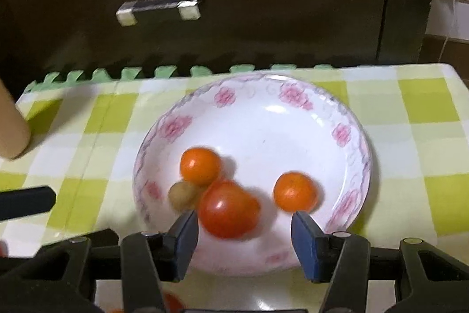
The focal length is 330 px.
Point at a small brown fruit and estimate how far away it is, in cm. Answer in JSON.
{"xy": [183, 196], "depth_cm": 23.7}
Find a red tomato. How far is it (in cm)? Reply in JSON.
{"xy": [229, 208], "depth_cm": 21.1}
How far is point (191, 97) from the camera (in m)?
0.29
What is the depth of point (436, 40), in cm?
67.0
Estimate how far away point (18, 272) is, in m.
0.06
